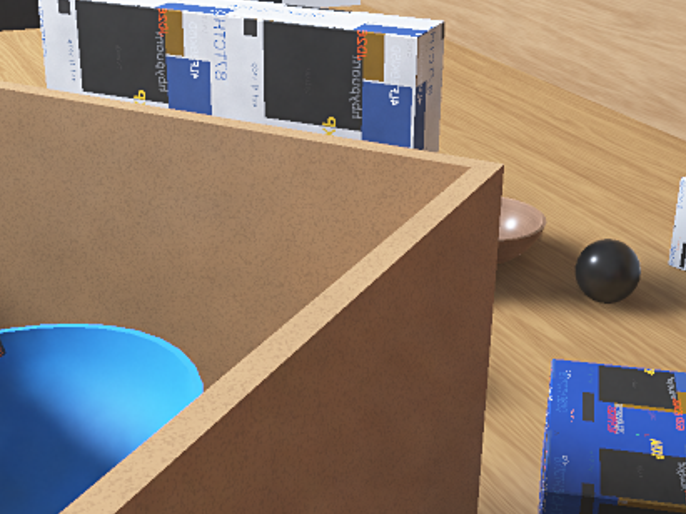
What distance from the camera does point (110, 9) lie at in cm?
83.8

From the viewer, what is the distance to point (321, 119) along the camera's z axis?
802mm

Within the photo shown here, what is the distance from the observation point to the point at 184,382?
429 mm

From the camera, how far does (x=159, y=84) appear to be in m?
0.845

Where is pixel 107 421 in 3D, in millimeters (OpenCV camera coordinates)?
(-96, 67, 461)

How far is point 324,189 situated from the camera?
469mm

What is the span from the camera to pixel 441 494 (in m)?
0.448

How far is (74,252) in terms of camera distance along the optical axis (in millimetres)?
544

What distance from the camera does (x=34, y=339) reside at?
0.481 metres

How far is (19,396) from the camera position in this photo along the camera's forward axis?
1.572 ft
